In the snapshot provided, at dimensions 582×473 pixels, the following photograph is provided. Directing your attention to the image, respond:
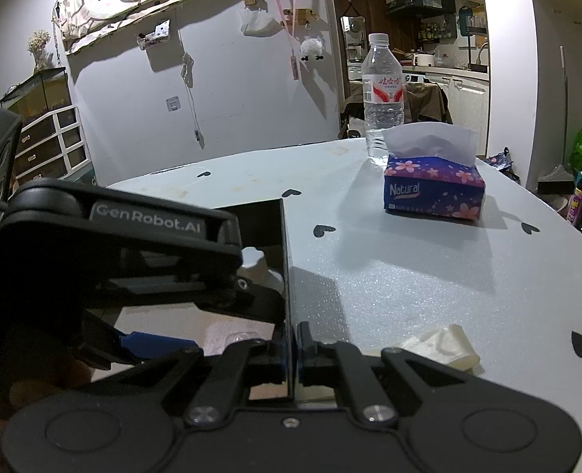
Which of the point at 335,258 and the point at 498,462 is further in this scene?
the point at 335,258

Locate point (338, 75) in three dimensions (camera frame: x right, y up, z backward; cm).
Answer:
(18.4, 63.9, -104.4)

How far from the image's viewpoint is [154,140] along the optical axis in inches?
44.15

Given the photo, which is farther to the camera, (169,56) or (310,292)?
(169,56)

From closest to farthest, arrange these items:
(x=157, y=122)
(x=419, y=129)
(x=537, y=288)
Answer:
(x=537, y=288) < (x=419, y=129) < (x=157, y=122)

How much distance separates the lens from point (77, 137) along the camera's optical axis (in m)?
1.008

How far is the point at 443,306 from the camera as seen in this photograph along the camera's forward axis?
204 millimetres

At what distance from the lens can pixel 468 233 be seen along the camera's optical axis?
280 millimetres

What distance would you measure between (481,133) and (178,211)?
2.063m

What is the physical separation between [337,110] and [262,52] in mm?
381

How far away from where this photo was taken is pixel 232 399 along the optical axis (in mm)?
59

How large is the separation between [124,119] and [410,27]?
3.072 meters

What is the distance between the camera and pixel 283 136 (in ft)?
3.821

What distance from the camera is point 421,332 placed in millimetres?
188

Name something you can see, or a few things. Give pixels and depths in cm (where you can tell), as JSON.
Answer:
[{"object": "pale table", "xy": [406, 280], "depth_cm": 23.6}, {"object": "water bottle", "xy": [381, 106]}, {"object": "box wall", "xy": [285, 257]}, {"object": "tissue box", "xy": [433, 191], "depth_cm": 29.6}]

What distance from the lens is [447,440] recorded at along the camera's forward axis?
0.133 feet

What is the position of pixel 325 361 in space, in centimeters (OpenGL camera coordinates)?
(1.1, -3.9, -8.6)

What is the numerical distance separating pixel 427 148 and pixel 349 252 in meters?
0.158
